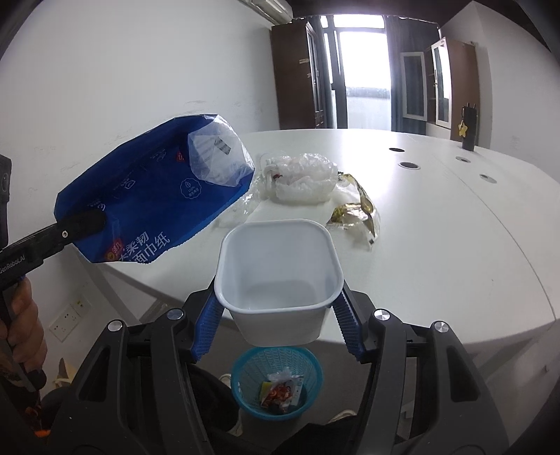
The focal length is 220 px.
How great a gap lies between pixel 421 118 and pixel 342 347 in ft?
10.662

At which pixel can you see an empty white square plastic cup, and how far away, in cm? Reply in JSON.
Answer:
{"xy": [280, 277], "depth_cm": 13.3}

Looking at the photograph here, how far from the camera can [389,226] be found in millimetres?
272

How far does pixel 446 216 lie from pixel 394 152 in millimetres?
425

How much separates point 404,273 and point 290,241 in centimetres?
14.9

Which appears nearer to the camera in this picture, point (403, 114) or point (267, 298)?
point (267, 298)

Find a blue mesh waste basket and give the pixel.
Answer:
[277,389]

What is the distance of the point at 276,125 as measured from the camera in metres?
2.398

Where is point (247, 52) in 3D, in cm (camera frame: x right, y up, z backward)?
(-29.6, 160.2, -154.9)

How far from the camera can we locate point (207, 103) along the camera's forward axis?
1243 mm

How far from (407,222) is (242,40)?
2074 mm

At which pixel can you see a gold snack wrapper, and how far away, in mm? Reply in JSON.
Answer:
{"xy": [356, 214], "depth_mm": 275}

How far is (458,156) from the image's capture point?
0.569 metres

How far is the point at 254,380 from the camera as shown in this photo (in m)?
0.627

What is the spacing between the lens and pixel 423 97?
2.079m

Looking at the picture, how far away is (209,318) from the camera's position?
0.274 feet

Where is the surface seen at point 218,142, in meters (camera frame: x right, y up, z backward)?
(-0.038, 0.050, -0.124)

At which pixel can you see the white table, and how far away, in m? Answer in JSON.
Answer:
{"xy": [437, 245], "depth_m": 0.221}

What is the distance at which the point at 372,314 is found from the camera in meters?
0.076

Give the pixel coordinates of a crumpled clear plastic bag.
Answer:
[300,179]

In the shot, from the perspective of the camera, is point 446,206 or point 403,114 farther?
point 403,114

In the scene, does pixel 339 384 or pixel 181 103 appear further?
pixel 181 103
